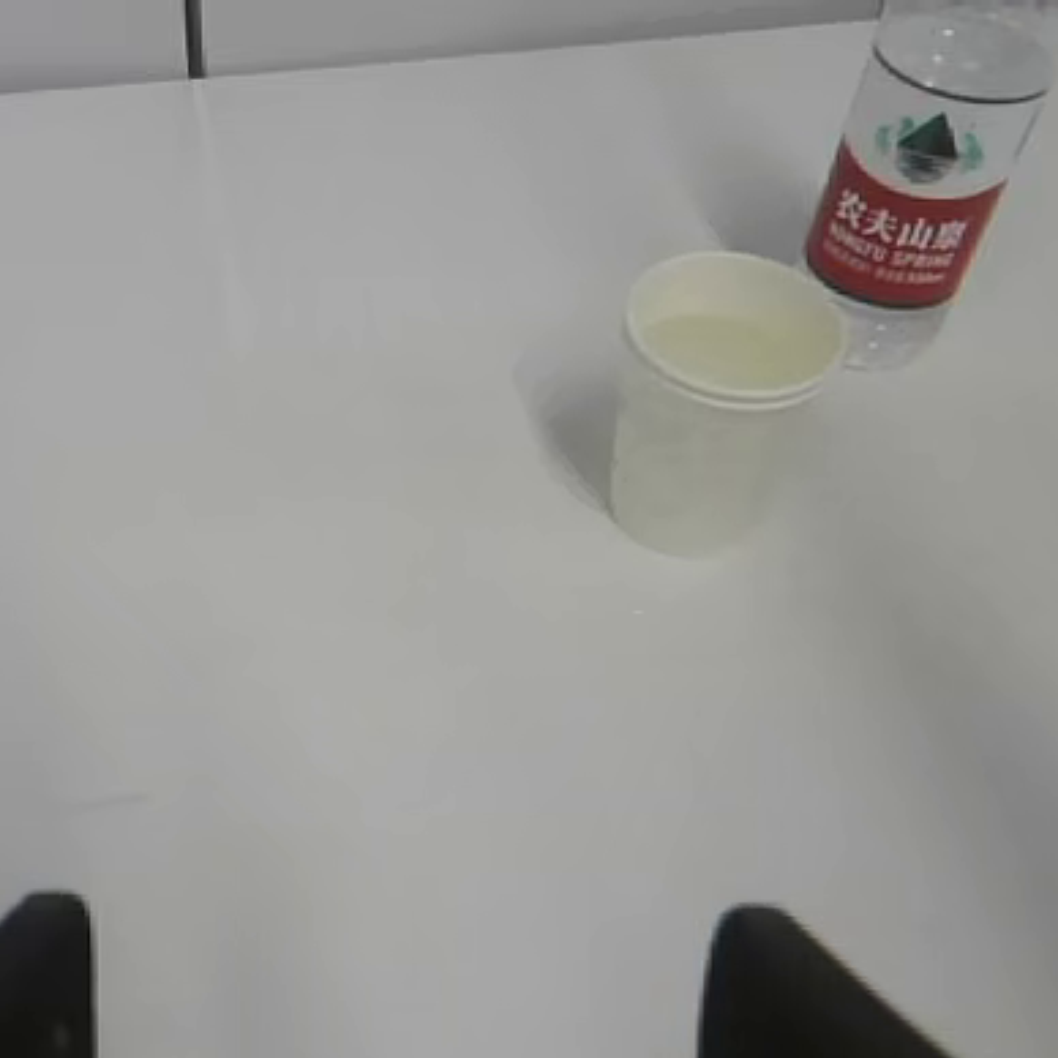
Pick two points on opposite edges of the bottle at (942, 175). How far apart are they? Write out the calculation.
Physical size ~ 6.0 cm
Edge pixels: (841, 141), (999, 194)
Size in pixels = sqrt((999 - 841)**2 + (194 - 141)**2) = 167 px
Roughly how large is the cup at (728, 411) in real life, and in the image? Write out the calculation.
Physical size ~ 10.0 cm
Edge pixels: (716, 550), (742, 254)
Size in pixels = sqrt((742 - 716)**2 + (550 - 254)**2) = 297 px
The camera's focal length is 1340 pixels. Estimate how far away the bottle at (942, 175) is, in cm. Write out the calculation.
Depth = focal length * physical size / size in pixels = 1340 * 6.0 / 167 = 48.1 cm
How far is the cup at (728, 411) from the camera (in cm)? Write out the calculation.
Depth = focal length * physical size / size in pixels = 1340 * 10.0 / 297 = 45.1 cm
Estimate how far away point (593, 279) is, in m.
0.579
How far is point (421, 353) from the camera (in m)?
0.543
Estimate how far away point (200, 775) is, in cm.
41.0
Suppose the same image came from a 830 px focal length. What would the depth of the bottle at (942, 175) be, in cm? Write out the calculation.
Depth = focal length * physical size / size in pixels = 830 * 6.0 / 167 = 29.8 cm
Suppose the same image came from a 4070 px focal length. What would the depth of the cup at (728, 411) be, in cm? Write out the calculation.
Depth = focal length * physical size / size in pixels = 4070 * 10.0 / 297 = 137.0 cm
